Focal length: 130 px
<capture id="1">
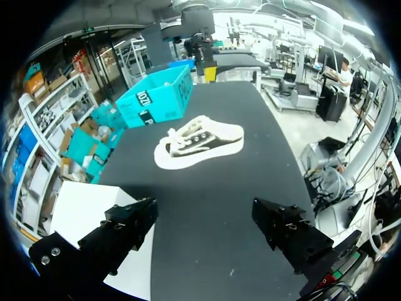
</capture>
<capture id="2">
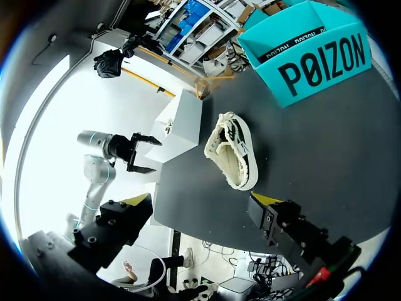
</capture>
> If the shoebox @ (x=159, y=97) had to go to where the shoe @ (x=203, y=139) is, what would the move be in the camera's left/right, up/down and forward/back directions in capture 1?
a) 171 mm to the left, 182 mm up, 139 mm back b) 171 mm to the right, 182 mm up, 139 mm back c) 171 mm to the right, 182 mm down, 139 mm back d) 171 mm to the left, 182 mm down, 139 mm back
c) 171 mm to the right, 182 mm down, 139 mm back
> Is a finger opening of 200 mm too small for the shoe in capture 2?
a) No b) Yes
a) No
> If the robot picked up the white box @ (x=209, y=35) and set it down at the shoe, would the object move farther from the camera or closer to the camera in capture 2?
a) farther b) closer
b) closer
